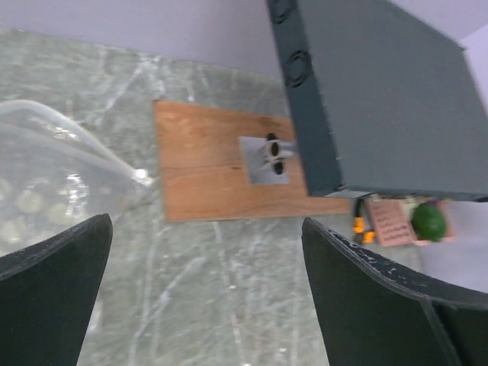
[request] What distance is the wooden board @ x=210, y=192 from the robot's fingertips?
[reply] Approximately 42.7 cm.
